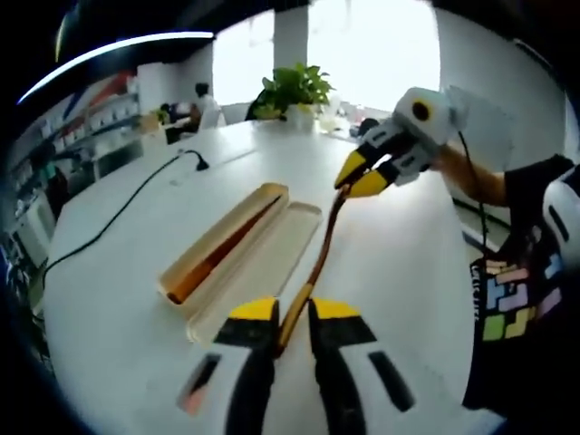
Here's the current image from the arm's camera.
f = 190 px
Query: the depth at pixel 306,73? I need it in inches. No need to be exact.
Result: That's 30 inches.
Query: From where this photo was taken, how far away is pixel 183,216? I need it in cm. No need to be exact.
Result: 28 centimetres or so.
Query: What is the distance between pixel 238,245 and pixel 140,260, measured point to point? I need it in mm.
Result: Roughly 158 millimetres in a straight line.
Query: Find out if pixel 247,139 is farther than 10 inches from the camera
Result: yes
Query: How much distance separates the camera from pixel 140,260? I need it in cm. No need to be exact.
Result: I'd say 19 centimetres.
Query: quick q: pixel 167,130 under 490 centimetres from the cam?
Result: yes
